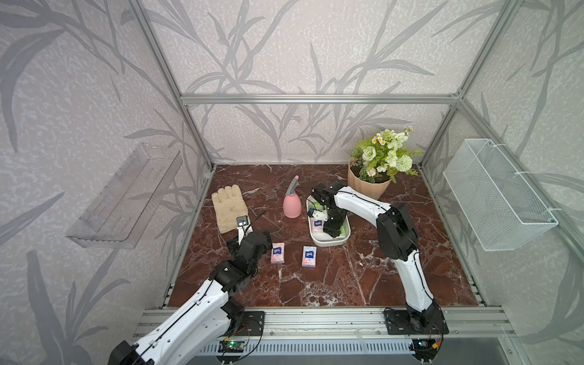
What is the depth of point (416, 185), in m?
1.14
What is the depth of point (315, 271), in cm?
86.5
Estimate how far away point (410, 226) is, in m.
0.59
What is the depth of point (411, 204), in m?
1.06
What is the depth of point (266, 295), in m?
0.81
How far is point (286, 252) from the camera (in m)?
0.92
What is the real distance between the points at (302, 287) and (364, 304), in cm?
22.9
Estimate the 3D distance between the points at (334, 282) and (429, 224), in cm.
50.8
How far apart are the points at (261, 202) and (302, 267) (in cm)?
36.9
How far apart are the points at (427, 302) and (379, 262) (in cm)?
25.3
